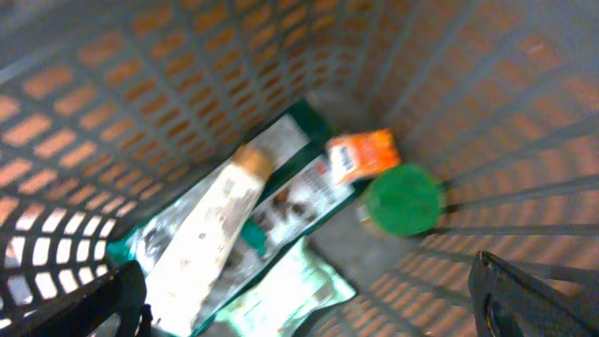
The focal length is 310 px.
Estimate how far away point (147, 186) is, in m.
0.330
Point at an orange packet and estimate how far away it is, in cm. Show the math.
Pixel: (362, 153)
Endpoints: (330, 162), (396, 150)
Size in pixels = sqrt((396 - 330)**2 + (162 - 150)**2) = 67 px
Actual size ~ 7.6 cm
Distance = focal length * actual size / size in pixels = 310 * 7.6 / 67 = 35.2 cm
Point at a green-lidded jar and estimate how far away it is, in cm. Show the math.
Pixel: (400, 205)
Endpoints: (400, 166), (400, 235)
Size in pixels = 235 - 166 = 69 px
Actual size ~ 6.6 cm
Distance = focal length * actual size / size in pixels = 310 * 6.6 / 69 = 29.7 cm
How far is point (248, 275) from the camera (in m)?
0.335
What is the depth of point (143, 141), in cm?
26.2
